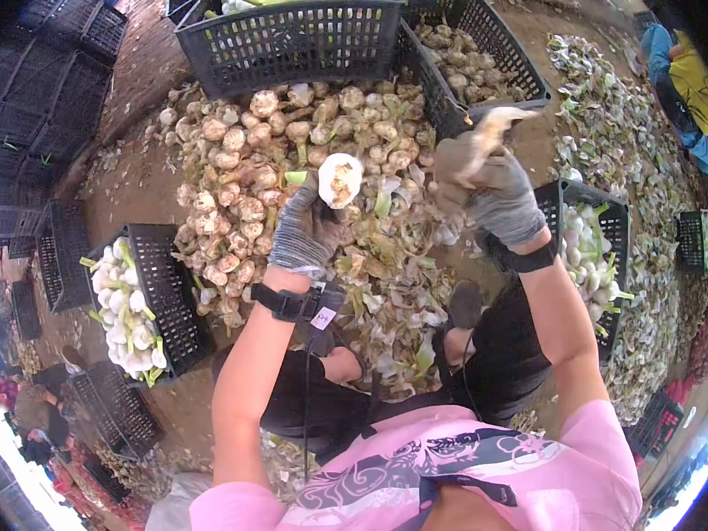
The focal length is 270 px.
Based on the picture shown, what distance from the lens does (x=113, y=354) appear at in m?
0.541

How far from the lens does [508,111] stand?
154 mm

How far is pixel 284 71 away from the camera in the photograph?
21.34 inches

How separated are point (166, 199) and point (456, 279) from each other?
0.952 metres

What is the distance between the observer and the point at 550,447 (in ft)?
0.580

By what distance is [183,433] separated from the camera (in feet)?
2.997

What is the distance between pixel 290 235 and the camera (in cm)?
29.4

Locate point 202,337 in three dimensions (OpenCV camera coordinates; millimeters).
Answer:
(-471, 223, 734)

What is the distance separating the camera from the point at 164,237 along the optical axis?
2.236ft

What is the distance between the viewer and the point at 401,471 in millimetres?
208

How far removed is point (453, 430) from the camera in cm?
26.6

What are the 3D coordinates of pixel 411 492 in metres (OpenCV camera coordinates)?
(0.058, 0.220, 0.191)

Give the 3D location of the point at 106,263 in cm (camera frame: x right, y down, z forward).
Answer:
(-72.0, -1.1, 54.4)

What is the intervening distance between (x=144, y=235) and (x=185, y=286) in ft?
0.693

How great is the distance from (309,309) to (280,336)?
0.159ft

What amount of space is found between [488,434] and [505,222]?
0.780 feet

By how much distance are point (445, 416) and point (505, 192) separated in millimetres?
387

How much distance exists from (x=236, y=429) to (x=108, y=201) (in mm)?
1150
